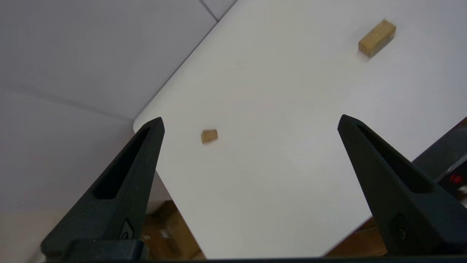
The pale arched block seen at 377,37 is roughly 4.2 cm across.
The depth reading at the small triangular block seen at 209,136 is 59.9 cm.
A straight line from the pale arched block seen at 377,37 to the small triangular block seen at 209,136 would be 41.4 cm long.
